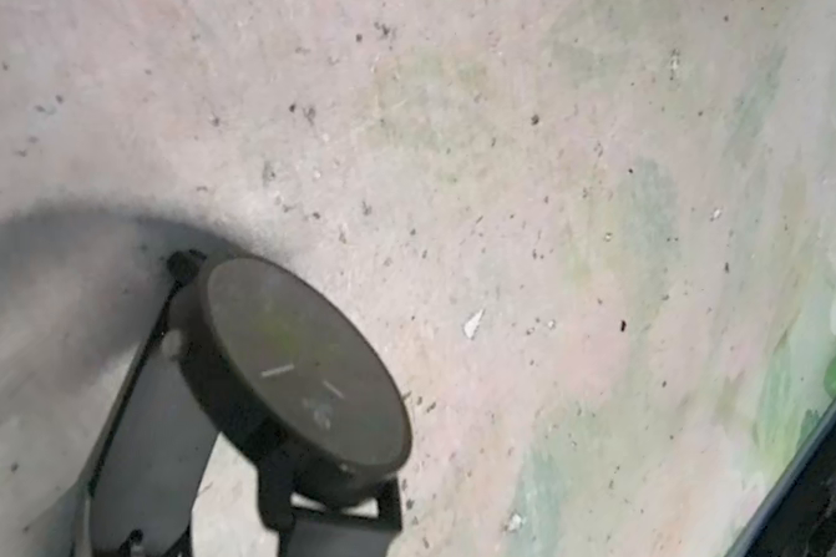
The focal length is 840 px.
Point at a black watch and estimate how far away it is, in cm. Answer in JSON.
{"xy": [257, 366], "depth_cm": 11.3}
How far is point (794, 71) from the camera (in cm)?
27.1
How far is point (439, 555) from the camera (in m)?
0.199
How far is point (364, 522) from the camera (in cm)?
11.2
